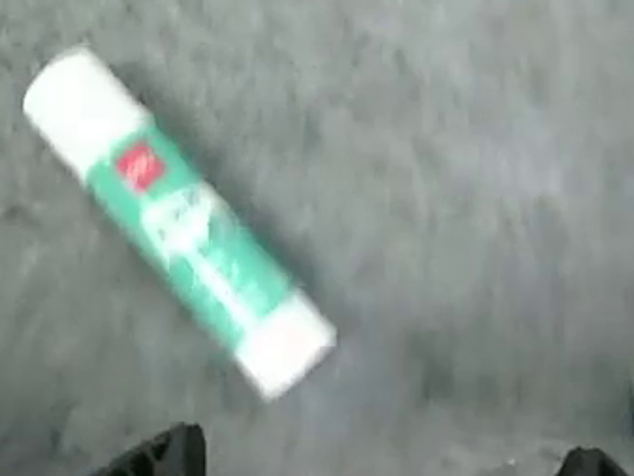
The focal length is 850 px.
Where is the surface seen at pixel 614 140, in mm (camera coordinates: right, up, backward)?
(68, 22, -201)

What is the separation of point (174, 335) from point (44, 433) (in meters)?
0.036

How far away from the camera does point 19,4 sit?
0.200 m

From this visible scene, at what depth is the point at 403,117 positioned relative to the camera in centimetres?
19.9

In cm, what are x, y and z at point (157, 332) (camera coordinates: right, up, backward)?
(-3.6, -2.1, -18.7)

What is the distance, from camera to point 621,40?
20.5cm

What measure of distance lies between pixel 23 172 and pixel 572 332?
0.423 ft

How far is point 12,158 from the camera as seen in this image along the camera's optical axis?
19.3cm

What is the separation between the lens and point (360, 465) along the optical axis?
18.4 centimetres

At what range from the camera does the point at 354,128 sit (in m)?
0.198

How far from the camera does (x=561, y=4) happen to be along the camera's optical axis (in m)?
0.206

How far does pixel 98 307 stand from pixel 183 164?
37 mm

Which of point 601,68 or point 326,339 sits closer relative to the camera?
point 326,339

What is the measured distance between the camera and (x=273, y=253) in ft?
0.629

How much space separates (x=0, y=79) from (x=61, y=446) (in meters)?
0.085

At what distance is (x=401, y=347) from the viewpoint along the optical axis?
7.45 inches

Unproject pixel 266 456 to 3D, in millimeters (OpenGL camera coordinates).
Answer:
(-11, -48, -183)

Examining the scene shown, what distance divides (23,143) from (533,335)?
12.3 cm

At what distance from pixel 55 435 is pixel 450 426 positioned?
3.44 inches
